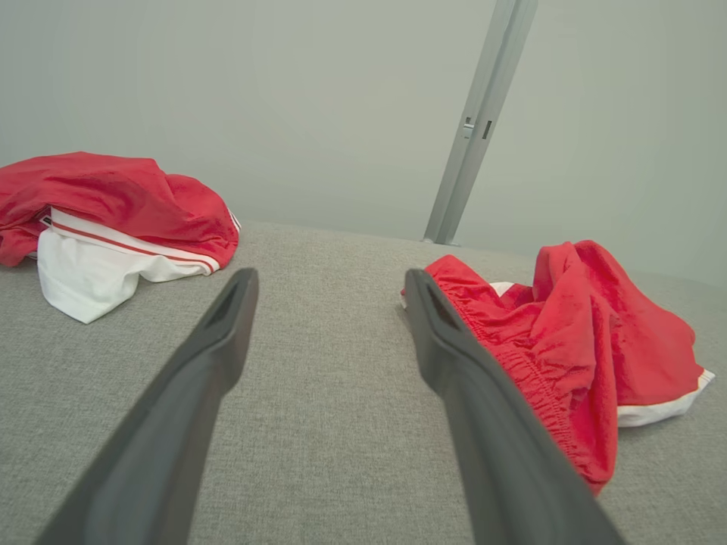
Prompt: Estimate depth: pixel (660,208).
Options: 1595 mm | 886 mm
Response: 886 mm

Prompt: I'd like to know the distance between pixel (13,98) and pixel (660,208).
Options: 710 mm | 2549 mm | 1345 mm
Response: 1345 mm

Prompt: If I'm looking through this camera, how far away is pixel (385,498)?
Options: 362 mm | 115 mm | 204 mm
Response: 204 mm

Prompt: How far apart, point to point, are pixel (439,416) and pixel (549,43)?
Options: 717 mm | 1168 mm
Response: 717 mm

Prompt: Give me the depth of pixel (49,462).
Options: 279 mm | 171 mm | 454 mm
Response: 171 mm

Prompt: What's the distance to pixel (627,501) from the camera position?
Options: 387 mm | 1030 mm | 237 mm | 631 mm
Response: 237 mm

